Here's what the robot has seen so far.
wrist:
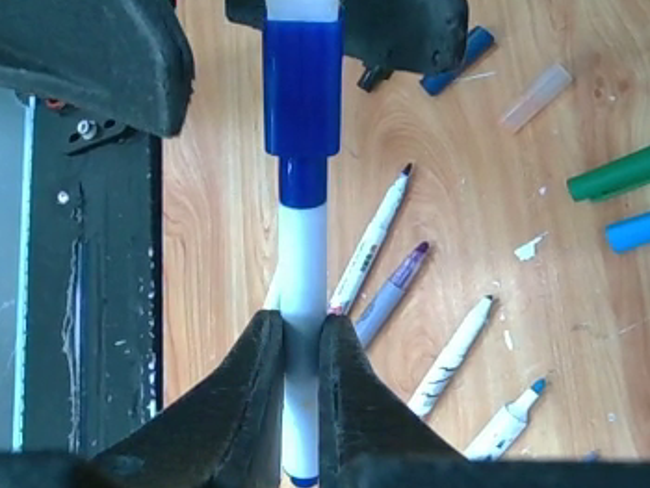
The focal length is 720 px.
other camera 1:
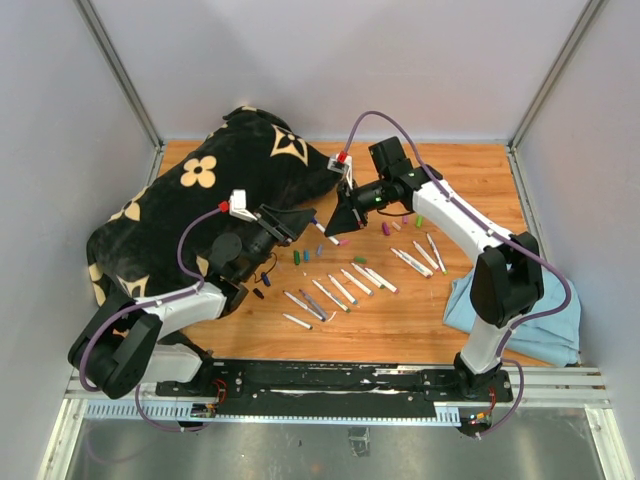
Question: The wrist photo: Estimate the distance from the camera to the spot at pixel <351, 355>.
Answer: 119 mm

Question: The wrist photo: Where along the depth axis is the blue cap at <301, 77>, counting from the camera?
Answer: 117 mm

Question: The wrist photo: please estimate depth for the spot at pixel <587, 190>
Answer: 311 mm

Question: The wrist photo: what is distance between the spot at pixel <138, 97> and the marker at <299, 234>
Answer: 44 mm

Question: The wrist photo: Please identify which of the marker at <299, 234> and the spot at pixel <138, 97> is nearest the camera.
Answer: the spot at pixel <138, 97>

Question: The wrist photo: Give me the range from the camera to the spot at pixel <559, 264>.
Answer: 321 mm

